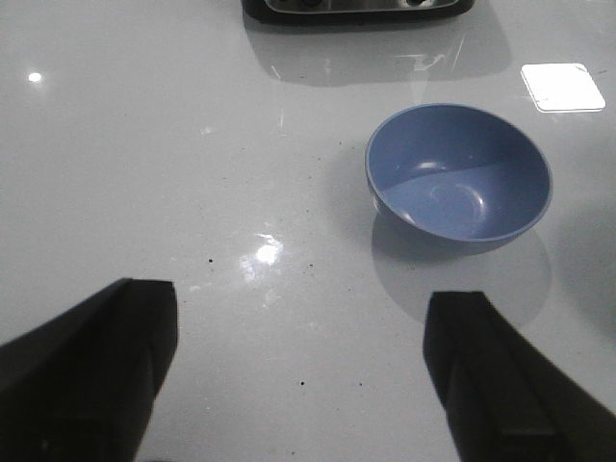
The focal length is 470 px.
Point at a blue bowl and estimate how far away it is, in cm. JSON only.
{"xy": [458, 178], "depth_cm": 40.5}
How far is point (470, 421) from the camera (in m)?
0.081
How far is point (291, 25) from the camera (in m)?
0.545
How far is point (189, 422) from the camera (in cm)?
29.4
